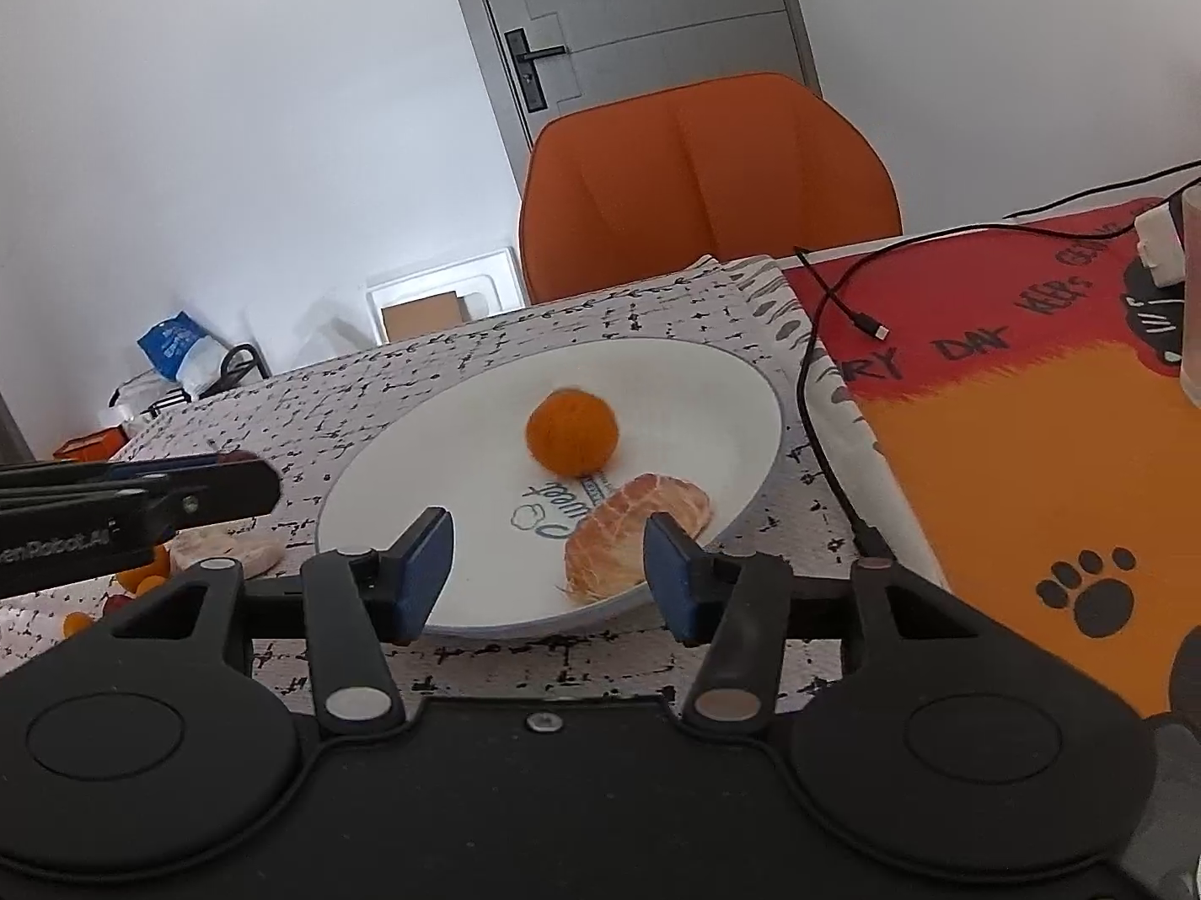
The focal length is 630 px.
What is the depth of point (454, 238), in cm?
177.3
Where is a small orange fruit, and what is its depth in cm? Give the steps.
Pixel: (571, 430)
Opposite edges: (541, 465), (605, 402)
Size in the image = √((605 - 541)² + (465 - 402)²) = 90 px
True size ≈ 4.1 cm
Depth = focal length · true size / size in the image = 630 · 4.1 / 90 = 28.7 cm
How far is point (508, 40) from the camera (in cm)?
151.8
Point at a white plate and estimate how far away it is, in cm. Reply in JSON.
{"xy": [697, 415], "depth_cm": 29.0}
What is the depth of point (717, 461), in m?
0.259
